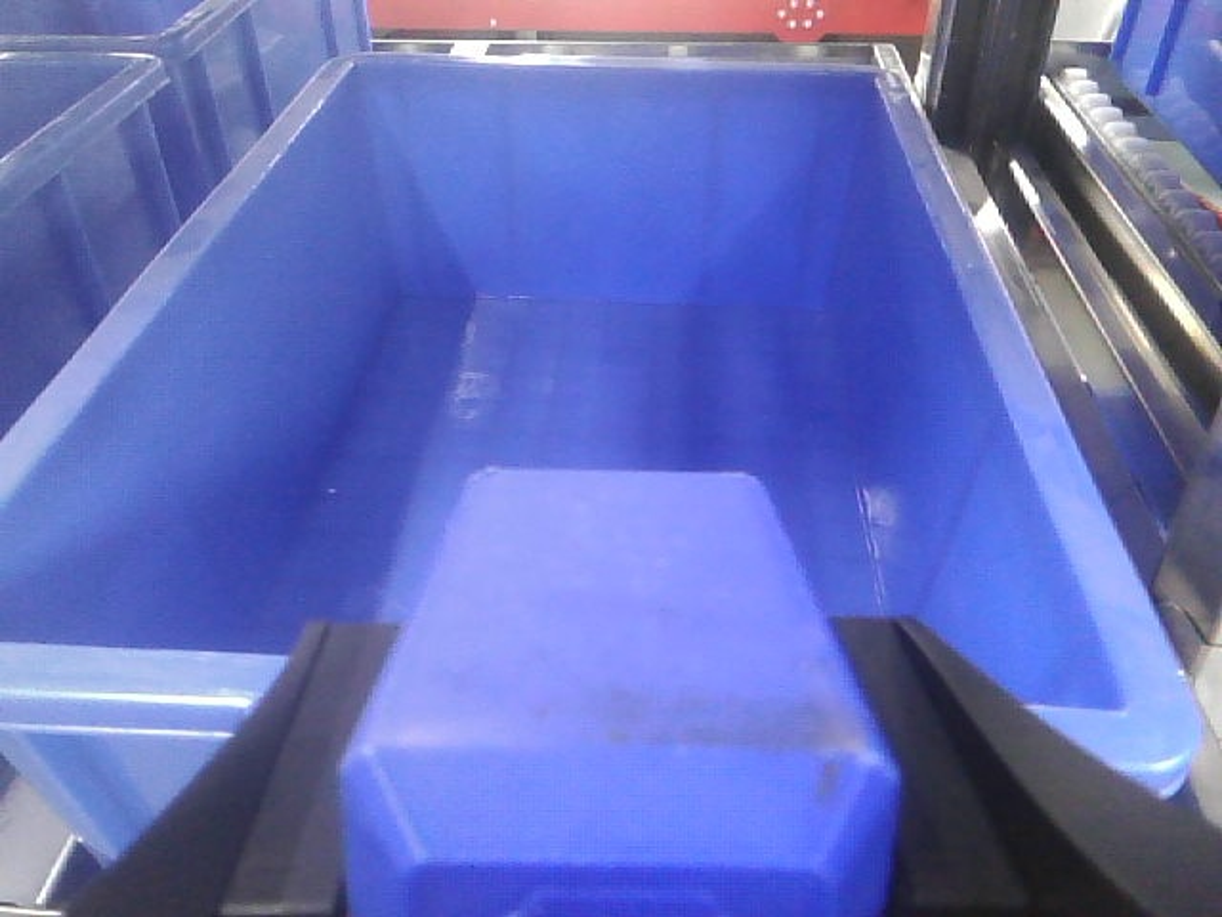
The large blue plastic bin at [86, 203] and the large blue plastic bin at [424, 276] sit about 21.0 centimeters from each other.
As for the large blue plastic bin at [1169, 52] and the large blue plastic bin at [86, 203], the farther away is the large blue plastic bin at [1169, 52].
